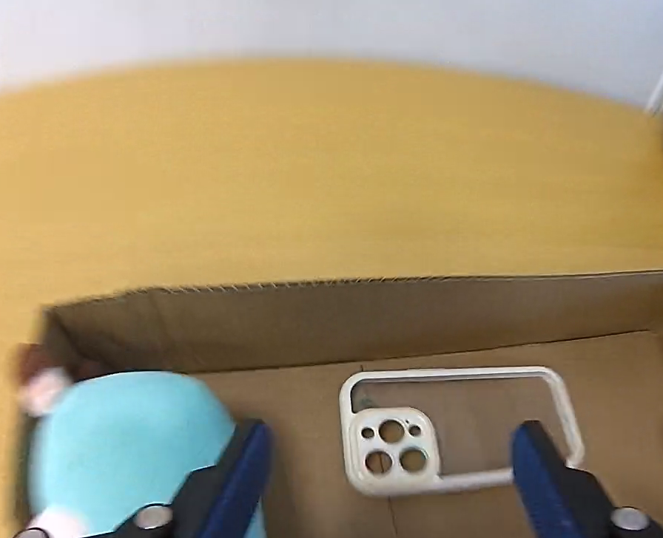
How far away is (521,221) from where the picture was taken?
0.41 m

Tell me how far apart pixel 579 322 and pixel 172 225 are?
325 mm

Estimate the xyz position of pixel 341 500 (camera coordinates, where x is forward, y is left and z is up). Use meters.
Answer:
(0.220, -0.003, -0.123)

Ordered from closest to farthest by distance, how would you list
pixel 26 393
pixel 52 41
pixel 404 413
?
pixel 26 393 → pixel 404 413 → pixel 52 41

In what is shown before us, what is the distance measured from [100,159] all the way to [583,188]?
1.740 feet

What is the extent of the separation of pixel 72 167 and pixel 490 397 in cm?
43.7

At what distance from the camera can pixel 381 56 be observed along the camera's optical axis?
0.62 meters

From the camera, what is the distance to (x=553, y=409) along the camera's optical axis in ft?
0.86

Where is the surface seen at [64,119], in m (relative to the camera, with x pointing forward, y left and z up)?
(0.469, 0.333, 0.188)

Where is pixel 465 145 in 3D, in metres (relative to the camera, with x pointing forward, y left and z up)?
(0.485, -0.147, 0.141)

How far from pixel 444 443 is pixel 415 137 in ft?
1.14

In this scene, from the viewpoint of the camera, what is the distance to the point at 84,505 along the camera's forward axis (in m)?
0.12

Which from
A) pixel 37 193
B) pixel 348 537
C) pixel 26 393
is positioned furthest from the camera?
pixel 37 193

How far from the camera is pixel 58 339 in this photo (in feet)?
0.71

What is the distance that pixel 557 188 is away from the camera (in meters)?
0.46

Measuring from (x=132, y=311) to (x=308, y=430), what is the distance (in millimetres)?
117

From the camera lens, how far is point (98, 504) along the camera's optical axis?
12.4 cm

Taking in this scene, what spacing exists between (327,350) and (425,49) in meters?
0.54

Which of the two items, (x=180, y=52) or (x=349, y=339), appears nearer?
(x=349, y=339)

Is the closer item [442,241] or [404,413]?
[404,413]

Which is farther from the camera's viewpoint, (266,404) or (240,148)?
(240,148)

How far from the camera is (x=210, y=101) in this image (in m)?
0.50

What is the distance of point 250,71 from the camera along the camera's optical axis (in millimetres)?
564
